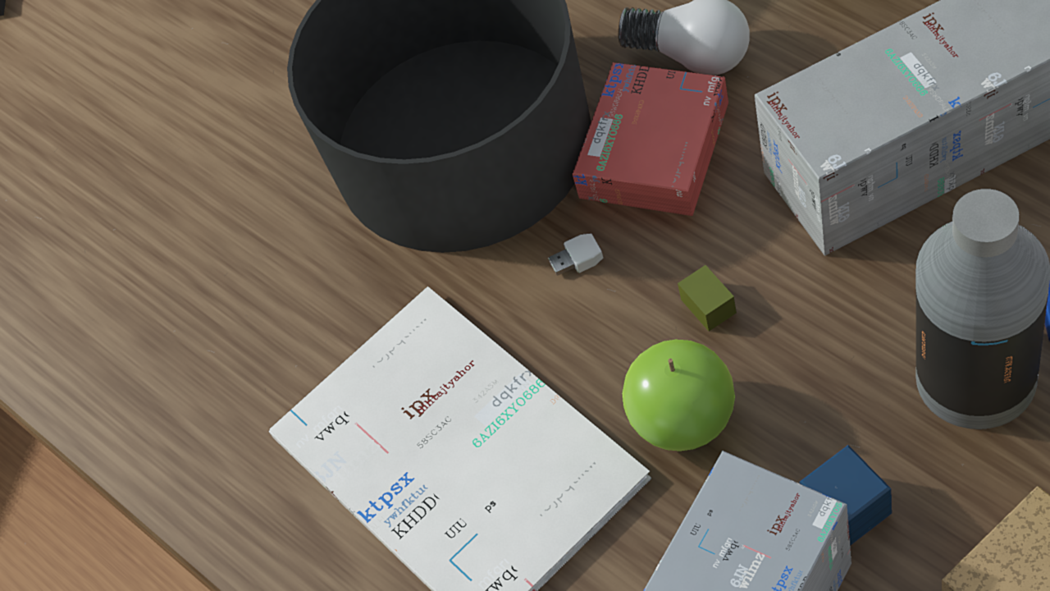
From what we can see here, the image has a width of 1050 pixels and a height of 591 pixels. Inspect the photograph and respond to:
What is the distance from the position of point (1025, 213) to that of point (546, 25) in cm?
31.0

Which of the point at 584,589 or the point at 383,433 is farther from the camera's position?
the point at 383,433

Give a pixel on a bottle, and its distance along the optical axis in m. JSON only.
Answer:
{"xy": [980, 313], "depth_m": 0.836}

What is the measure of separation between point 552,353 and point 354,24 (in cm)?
25.2

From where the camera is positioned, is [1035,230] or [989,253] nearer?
[989,253]

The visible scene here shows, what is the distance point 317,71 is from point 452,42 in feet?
0.350

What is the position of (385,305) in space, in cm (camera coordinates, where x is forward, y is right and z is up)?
(104.2, -8.4, -0.6)

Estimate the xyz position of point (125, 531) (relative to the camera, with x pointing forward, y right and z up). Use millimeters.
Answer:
(1733, -397, -235)

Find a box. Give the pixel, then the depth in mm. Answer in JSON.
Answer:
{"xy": [651, 139], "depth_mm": 1037}

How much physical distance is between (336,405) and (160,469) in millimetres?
111

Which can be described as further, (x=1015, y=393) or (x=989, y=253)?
(x=1015, y=393)

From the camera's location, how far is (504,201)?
1.020m

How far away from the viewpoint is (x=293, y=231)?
3.559 feet

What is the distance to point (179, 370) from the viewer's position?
104.6 centimetres

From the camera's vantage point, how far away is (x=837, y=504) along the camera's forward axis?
0.841 m

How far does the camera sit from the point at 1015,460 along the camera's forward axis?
36.02 inches

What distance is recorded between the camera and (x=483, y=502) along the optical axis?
0.950 meters

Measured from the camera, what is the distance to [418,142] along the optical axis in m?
1.099

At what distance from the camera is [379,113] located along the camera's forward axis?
3.665 ft
